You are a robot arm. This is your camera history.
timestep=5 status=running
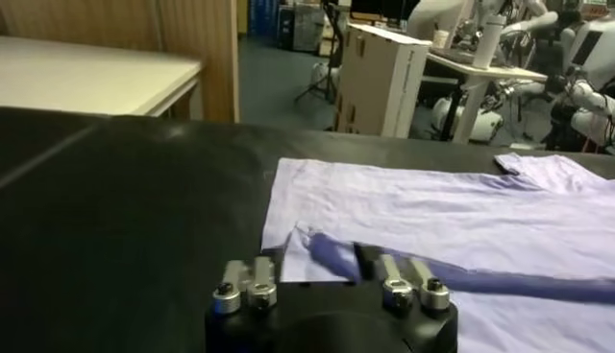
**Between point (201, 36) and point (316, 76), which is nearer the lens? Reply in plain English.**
Looks like point (201, 36).

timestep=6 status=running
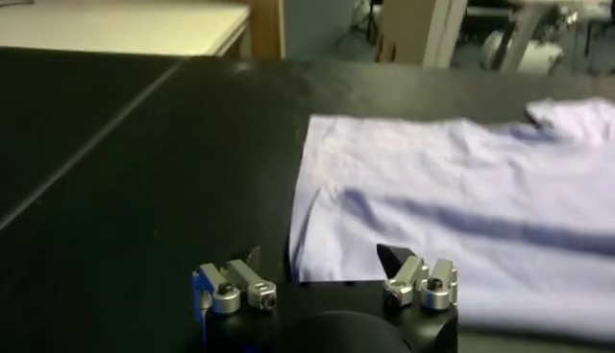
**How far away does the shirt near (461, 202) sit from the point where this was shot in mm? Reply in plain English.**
Maybe 316mm.

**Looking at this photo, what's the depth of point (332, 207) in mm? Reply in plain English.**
The depth is 310mm.

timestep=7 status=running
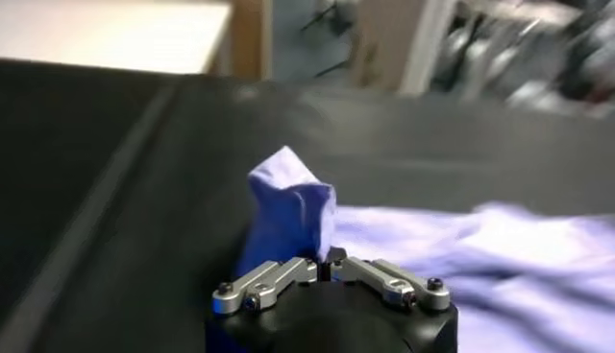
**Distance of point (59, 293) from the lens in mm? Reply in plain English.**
Around 260mm.

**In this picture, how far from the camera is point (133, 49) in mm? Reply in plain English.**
Maybe 631mm.

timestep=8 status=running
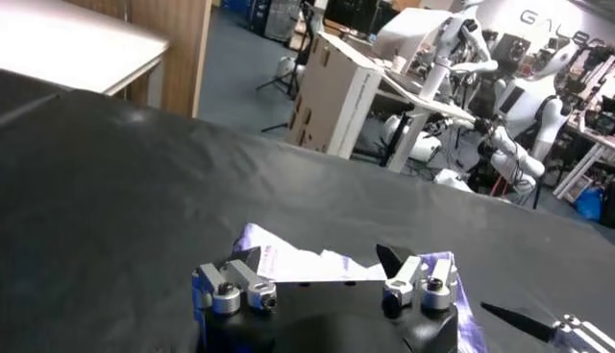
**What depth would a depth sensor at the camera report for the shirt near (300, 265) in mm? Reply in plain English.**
305mm or so.

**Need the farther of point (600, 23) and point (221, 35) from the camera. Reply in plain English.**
Point (600, 23) lies farther out.

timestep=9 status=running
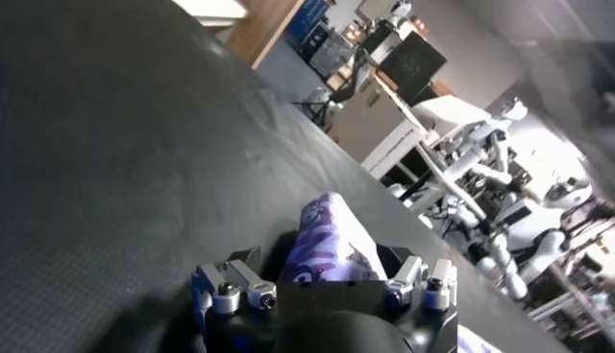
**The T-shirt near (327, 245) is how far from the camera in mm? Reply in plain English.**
I'd say 221mm.

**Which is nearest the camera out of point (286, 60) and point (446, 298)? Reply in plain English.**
The nearer one is point (446, 298).

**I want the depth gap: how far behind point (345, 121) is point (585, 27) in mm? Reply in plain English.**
Depth difference is 3586mm.

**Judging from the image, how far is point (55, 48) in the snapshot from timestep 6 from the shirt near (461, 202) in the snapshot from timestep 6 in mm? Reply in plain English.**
Somewhere around 852mm.

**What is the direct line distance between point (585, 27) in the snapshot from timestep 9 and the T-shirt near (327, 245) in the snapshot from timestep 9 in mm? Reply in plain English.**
~7318mm

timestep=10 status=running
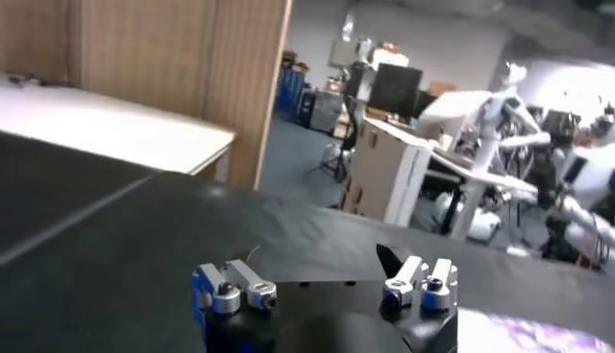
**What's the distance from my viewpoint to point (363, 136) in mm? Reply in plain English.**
Close to 1754mm.

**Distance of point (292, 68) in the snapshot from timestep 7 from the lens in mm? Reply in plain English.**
Looks like 2547mm.

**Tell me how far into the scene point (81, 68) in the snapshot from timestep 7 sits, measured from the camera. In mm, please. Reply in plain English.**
Roughly 535mm.

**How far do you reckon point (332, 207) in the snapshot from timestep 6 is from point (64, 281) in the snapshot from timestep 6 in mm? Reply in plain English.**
237mm

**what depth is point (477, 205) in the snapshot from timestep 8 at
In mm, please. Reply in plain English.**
I'd say 680mm.

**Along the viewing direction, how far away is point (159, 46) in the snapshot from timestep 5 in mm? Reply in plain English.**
1240mm from the camera.

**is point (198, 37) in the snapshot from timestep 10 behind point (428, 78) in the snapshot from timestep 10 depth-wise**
no

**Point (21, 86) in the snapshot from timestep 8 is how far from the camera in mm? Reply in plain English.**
492mm.

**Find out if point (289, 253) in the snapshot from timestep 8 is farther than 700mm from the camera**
no

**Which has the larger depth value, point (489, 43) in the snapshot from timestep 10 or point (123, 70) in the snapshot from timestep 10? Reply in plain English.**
Point (489, 43) in the snapshot from timestep 10 is farther.

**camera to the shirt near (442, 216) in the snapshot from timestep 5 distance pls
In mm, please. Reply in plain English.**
Looks like 362mm.

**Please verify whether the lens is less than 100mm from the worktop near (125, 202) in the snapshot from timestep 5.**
no

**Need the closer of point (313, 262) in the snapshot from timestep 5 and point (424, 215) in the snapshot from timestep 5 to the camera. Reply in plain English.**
Point (313, 262) in the snapshot from timestep 5 is closer.

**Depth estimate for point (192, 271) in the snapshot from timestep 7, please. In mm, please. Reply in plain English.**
287mm.

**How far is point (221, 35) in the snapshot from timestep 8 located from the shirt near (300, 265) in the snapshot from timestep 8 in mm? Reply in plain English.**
Straight line: 5359mm.

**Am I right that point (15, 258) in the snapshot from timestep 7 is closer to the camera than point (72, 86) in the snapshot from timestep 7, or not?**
yes

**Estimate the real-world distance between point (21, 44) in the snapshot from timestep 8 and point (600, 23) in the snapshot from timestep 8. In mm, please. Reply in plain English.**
The distance is about 8532mm.

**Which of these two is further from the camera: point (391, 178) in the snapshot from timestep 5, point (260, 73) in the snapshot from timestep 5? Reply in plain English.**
Point (260, 73) in the snapshot from timestep 5 is farther.

